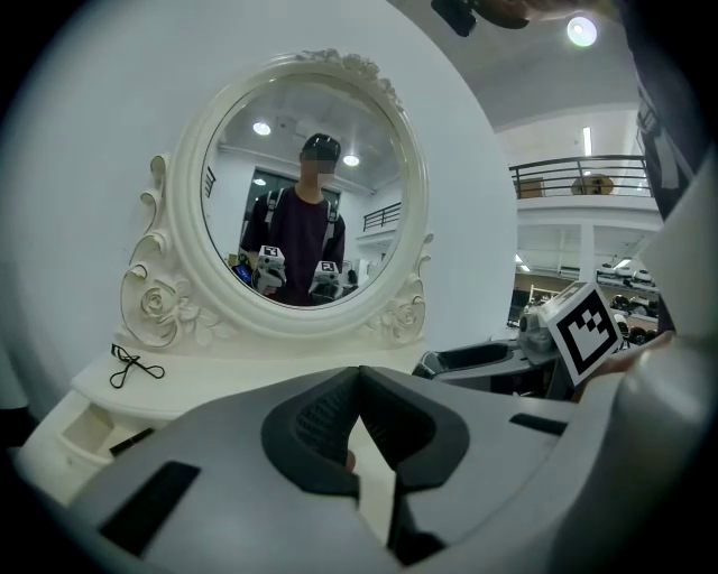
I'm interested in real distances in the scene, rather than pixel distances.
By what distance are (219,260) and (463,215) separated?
0.73m

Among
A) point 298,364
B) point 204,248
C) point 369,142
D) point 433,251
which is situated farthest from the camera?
point 433,251

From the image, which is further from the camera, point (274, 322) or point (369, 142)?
point (369, 142)

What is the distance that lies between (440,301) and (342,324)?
363 millimetres

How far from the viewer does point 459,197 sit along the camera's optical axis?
1.713 ft

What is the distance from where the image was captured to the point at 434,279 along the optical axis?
0.49m

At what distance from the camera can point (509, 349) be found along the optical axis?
0.511 feet

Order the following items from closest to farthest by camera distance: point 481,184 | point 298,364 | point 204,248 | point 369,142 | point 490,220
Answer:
point 204,248, point 298,364, point 369,142, point 481,184, point 490,220

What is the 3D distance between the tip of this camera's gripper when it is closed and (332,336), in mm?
236

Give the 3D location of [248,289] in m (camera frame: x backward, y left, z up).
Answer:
(-0.261, 0.184, -0.009)

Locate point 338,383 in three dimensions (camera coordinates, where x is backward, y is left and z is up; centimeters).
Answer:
(-8.5, 1.0, -5.4)

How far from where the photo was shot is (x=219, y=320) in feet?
0.77

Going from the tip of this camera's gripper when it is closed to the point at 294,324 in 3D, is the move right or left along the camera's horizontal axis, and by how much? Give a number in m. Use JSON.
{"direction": "left", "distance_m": 0.117}

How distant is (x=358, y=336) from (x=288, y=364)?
0.16 m

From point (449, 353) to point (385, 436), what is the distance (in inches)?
7.05

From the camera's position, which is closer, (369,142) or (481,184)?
(369,142)

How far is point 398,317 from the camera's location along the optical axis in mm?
412

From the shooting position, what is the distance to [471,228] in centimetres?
59.7

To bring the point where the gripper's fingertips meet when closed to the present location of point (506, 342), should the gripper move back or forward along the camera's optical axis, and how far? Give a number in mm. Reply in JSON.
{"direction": "forward", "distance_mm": 60}

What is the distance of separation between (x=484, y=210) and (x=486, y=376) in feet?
2.75

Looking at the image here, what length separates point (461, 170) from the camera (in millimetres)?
519

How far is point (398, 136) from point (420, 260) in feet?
1.16

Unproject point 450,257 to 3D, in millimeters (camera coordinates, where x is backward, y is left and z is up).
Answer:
(-529, -316, 92)

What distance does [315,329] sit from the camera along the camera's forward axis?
1.003ft

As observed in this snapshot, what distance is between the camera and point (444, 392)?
66mm

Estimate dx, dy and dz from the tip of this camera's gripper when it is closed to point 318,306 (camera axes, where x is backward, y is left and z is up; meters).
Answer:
(-0.222, 0.085, 0.009)
